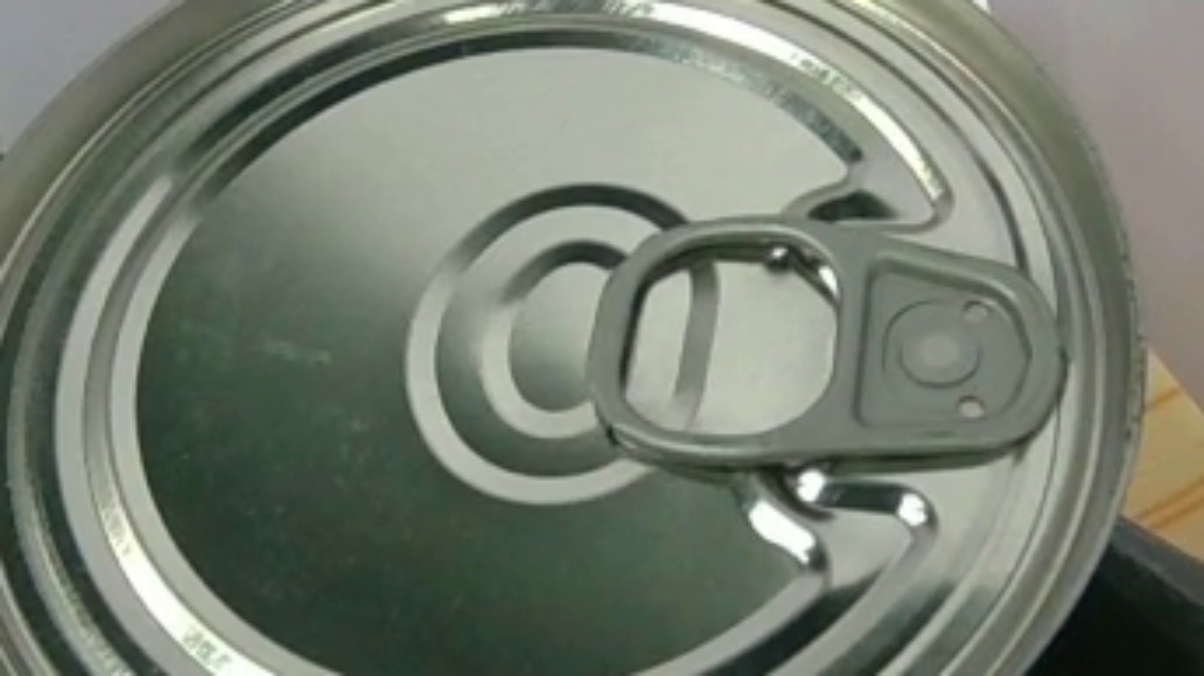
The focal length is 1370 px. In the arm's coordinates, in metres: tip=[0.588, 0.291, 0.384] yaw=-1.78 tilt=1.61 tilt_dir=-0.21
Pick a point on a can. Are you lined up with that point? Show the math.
Can: pixel (519, 408)
Spot straight below the gripper: (577, 505)
Offset right in the picture ≈ 0.001 m
Offset up in the picture ≈ -0.029 m (measured parallel to the ground, though from here the point appears above the landing spot)
Picture right, in the arm's axes = (cos(yaw), sin(yaw)) = (cos(-1.78), sin(-1.78)) = (-0.208, -0.978)
Picture up, in the arm's axes = (-sin(yaw), cos(yaw)) = (0.978, -0.208)
Move = offset right × picture right + offset up × picture up = 0.001 × (-0.208, -0.978) + (-0.029) × (0.978, -0.208) = (-0.029, 0.005) m
Goal = tip + move = (0.588, 0.291) + (-0.029, 0.005) = (0.559, 0.296) m
Length of the move = √((-0.029)² + 0.005²) = 0.029 m
Lined up (within 0.02 m)? 0.029 ≥ 0.02, so no
